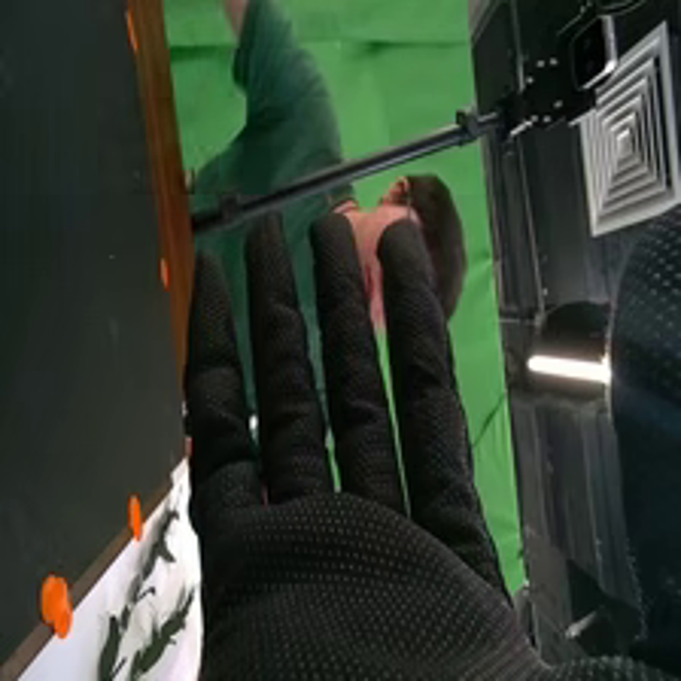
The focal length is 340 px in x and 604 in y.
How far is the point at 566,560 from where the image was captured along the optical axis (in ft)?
7.182

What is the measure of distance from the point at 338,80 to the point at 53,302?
4.040 feet

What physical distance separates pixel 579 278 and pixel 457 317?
3.661 feet

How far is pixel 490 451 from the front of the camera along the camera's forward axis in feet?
4.513

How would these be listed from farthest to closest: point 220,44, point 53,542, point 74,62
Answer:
point 220,44
point 74,62
point 53,542

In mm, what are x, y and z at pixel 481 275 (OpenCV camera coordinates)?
(552, -143, 1372)

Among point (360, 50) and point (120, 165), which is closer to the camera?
point (120, 165)

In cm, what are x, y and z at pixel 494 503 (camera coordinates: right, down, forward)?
(60.3, 37.2, 137.5)

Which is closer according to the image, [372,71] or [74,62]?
[74,62]

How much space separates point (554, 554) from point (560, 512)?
185mm

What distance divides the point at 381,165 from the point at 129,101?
1.098 feet

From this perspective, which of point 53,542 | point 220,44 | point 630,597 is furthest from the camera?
point 630,597

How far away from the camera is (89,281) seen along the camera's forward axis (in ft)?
0.739

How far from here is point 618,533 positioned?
185.2cm

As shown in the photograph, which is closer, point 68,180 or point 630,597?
point 68,180

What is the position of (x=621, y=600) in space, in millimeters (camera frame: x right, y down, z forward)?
(1525, 809, 1869)

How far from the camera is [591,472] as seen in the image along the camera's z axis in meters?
1.973

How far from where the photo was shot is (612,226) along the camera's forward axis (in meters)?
1.773

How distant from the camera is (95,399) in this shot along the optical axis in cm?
21.7

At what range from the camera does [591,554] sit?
6.614ft

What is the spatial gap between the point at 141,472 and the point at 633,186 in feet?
7.098

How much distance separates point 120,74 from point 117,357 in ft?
0.511

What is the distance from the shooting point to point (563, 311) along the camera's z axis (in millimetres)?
2105
